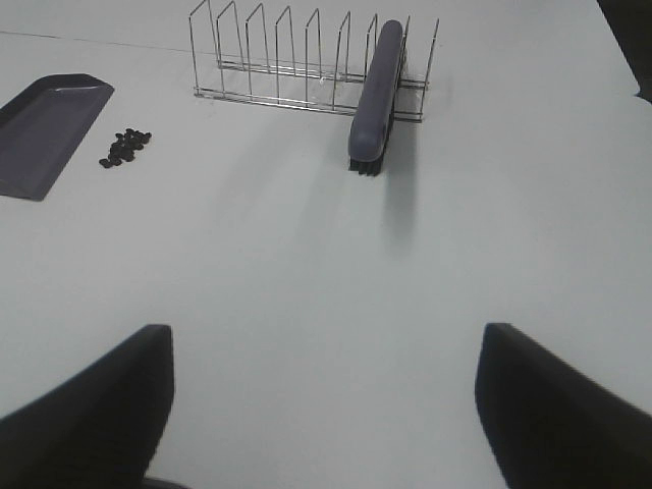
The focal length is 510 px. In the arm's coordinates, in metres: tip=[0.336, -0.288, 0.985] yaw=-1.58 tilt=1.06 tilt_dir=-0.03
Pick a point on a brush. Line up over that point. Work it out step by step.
Brush: pixel (375, 92)
Going straight down, the gripper lands: below the image
Gap right in the image ≈ 0.057 m
Gap up in the image ≈ 0.331 m
Image right, in the arm's axes = (cos(yaw), sin(yaw)) = (cos(-1.58), sin(-1.58)) = (-0.009, -1.000)
Image up, in the arm's axes = (-sin(yaw), cos(yaw)) = (1.000, -0.009)
Move = gap right × image right + gap up × image up = 0.057 × (-0.009, -1.000) + 0.331 × (1.000, -0.009) = (0.330, -0.060) m
Target = tip + move = (0.336, -0.288) + (0.330, -0.060) = (0.666, -0.348) m
Length of the move = √(0.330² + (-0.060)²) = 0.335 m
Lined up to begin with (within 0.02 m)? 0.335 ≥ 0.02, so no
